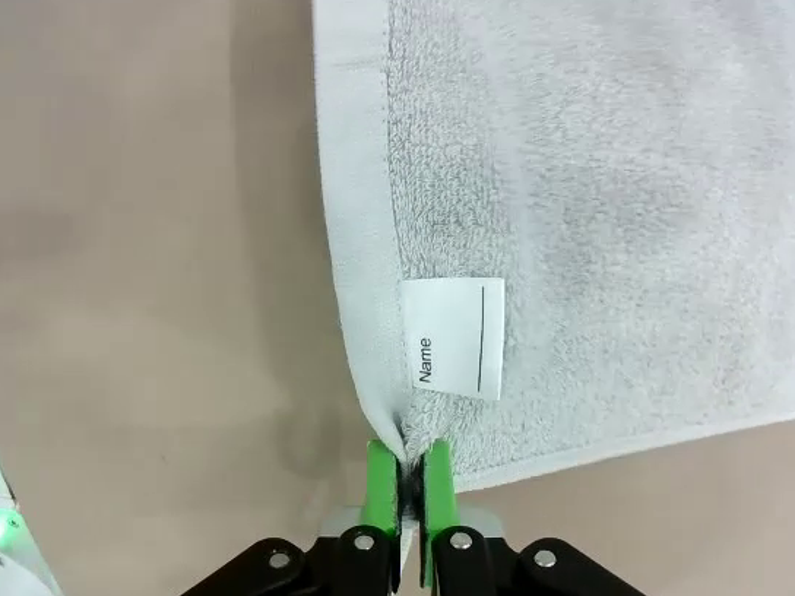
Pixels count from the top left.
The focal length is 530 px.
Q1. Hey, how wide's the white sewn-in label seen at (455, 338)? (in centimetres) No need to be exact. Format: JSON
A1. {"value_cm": 3}

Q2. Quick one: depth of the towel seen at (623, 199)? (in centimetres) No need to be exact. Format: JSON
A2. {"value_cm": 14}

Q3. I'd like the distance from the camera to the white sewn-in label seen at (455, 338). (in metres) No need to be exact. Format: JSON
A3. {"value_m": 0.15}

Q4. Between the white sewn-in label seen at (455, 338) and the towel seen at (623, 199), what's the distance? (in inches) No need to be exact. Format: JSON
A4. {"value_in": 3}

